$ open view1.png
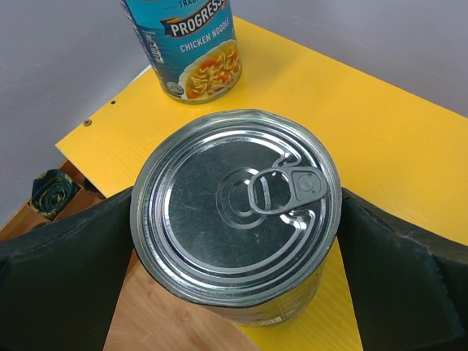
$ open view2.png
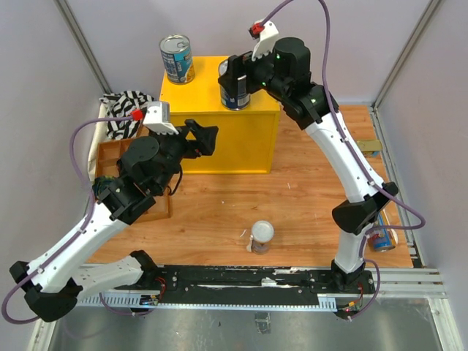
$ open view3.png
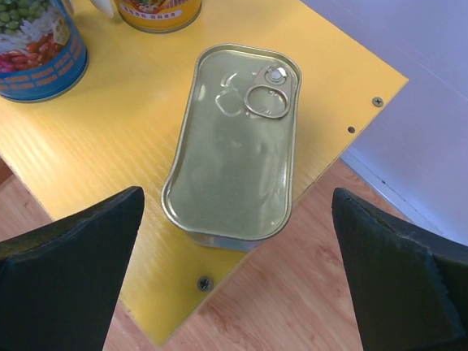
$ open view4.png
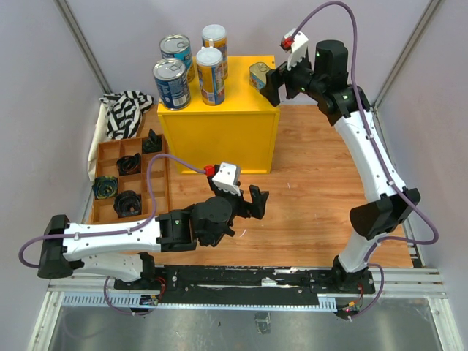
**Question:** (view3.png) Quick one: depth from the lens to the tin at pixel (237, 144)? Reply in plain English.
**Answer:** About 14.8 cm.

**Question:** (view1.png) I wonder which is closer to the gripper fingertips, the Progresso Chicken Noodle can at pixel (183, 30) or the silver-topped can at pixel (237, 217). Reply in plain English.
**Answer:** That's the silver-topped can.

